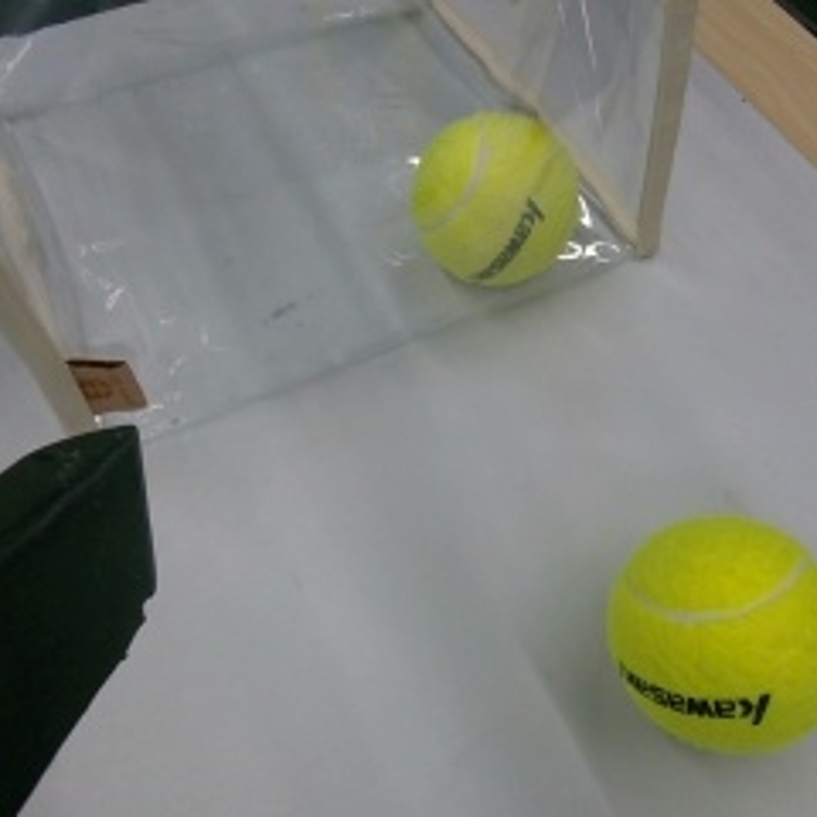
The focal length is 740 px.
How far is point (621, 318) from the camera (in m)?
0.310
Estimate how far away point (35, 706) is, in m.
0.064
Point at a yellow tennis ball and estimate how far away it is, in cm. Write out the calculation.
Position in the image: (726, 631)
Edge pixels: (649, 717), (810, 556)
Size in the image = √((810 − 649)² + (717 − 556)²) = 228 px
Actual size ≈ 6.2 cm
Depth = focal length × actual size / size in the image = 740 × 6.2 / 228 = 20.1 cm
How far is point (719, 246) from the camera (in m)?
0.331
